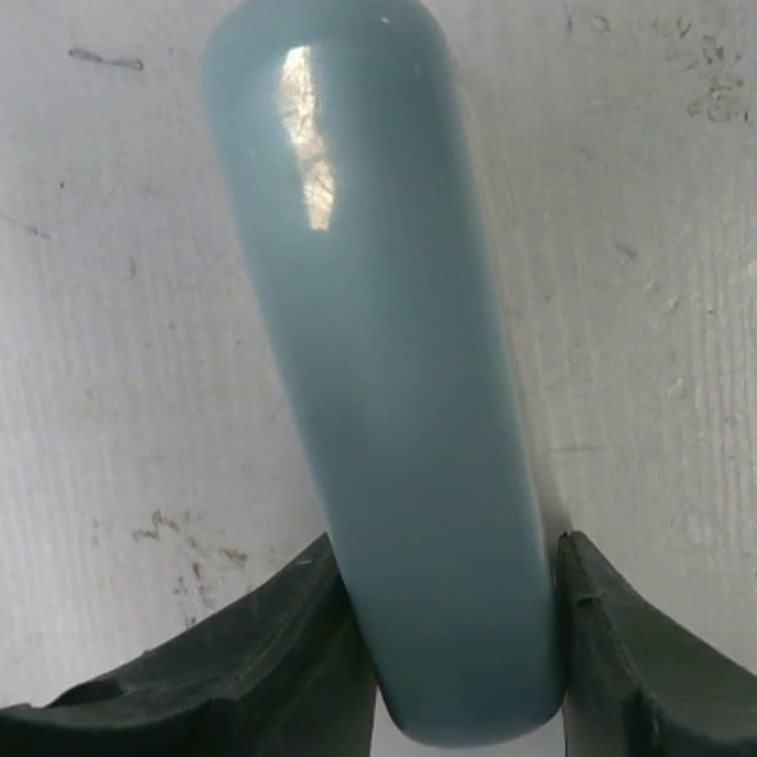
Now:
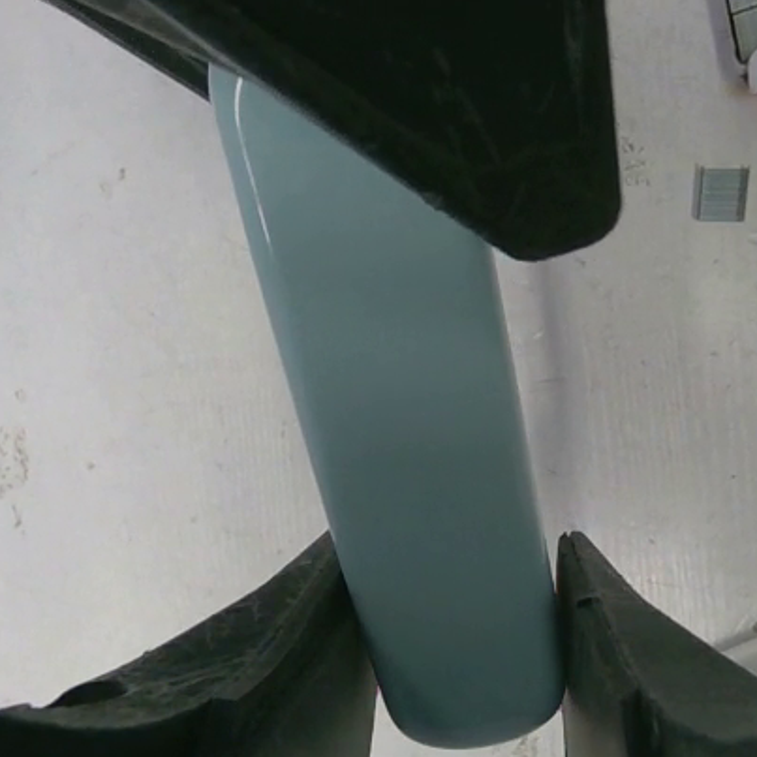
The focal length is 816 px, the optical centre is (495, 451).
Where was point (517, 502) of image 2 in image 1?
moved
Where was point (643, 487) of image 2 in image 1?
[720, 613]
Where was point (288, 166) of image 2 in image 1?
moved
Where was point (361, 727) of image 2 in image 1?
on the gripper
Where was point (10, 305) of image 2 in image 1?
out of view
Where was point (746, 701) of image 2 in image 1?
on the gripper
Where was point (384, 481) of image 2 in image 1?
moved
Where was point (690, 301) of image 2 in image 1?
out of view
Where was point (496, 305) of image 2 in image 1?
moved
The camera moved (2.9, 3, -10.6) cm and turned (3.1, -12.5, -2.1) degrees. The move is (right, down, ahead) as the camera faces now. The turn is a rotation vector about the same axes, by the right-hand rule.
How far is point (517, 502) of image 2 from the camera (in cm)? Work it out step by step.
Match in image 1: it moved, so can't triangulate
Depth ≈ 10.6 cm
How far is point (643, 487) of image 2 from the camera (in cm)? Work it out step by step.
Match in image 1: (720, 613)
Lens distortion: small
Without the rotation = (720, 613) rotated by (-3.1, 12.5, 2.1) degrees = (924, 689)
Parallax in x = 924 − 643 = 281 px
Pixels from centre = 924 − 495 = 429 px
Depth = (focal length × move right − pixels from centre × move ahead) ÷ parallax = (816 × 2.9 − 429 × (-10.6)) ÷ 281 = (2366.4 − (-4547.4)) ÷ 281 = 6913.8 ÷ 281 = 24.6 cm
